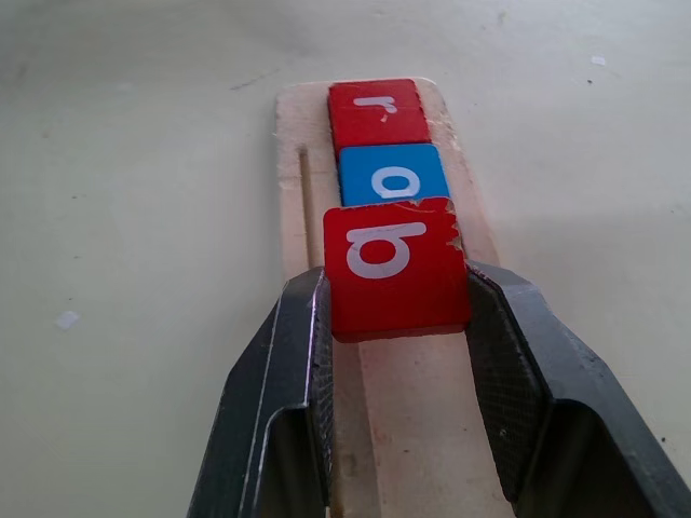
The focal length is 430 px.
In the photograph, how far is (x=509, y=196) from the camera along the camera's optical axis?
0.14m

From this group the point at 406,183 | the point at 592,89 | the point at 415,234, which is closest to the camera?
the point at 415,234

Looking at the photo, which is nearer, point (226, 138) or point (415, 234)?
point (415, 234)

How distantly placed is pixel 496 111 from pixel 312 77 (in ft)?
0.24

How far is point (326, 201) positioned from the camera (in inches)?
5.20

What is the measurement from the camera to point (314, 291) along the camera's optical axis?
0.08m

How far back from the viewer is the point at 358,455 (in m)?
0.10

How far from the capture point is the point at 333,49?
18.3cm

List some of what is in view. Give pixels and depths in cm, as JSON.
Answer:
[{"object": "wooden tray", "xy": [293, 161], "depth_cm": 14.2}]

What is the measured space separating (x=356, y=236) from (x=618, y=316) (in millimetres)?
83

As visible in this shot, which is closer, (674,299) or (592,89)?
(674,299)

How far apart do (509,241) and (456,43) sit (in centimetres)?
10.3

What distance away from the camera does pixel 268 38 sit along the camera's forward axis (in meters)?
0.18

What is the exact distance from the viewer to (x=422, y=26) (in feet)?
0.63

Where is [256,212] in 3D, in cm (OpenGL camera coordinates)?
(-2.7, 1.5, -13.7)

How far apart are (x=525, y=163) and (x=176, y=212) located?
4.80 inches

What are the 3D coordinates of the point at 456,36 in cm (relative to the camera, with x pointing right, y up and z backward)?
(5.2, 10.0, -19.0)

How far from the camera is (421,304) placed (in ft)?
0.30
